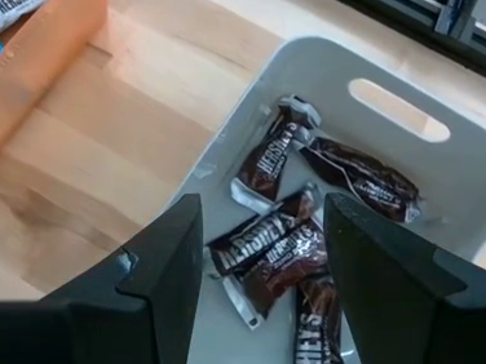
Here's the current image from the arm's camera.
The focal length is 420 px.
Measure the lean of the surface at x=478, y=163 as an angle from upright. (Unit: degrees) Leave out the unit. 12
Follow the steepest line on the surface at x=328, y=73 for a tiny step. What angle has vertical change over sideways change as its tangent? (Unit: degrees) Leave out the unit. 82
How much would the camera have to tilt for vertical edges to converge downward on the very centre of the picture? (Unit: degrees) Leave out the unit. 16
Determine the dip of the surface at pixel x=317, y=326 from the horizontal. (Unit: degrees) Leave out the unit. 5
